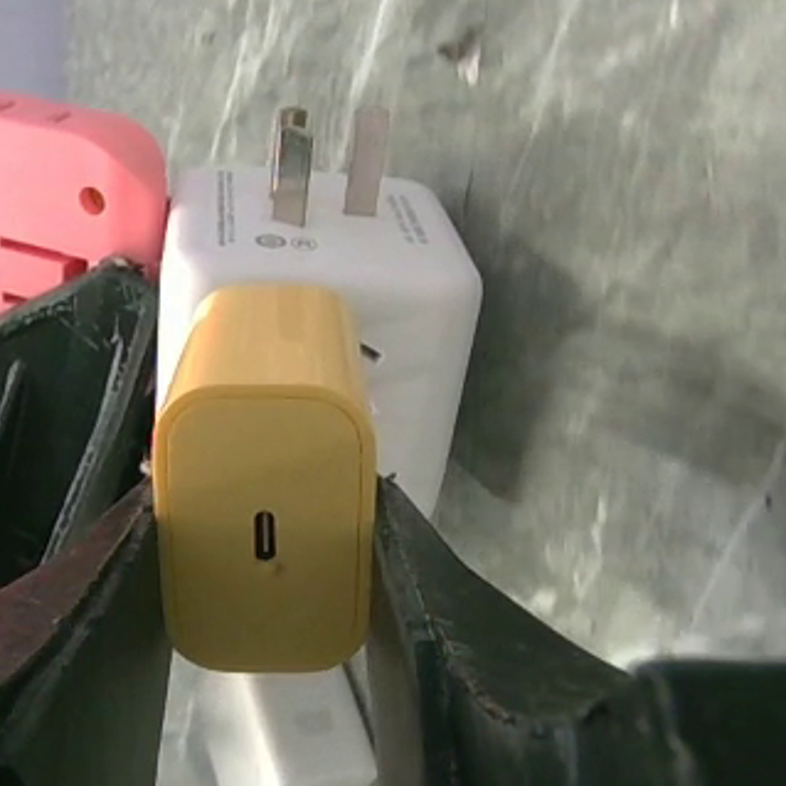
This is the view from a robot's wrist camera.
> quick depth q: does the pink block near (20, 188) need to go farther from the cam or closer to the cam to get to the yellow plug?
closer
> How does the yellow plug compare with the white charger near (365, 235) in distance from the camera? Answer closer or farther.
closer
> Taking the pink block near (20, 188) as the fixed target, in which direction, right or left, must the yellow plug travel within the frame?
left
> Using the yellow plug as the anchor, which vertical direction in the image is the white charger? Answer up or down.
up
> Imagine someone sliding the white charger over to the pink block near (20, 188). Right or left, in the image?
left
> Looking at the gripper camera image, is the yellow plug narrower than 50 mm? True or false?
true
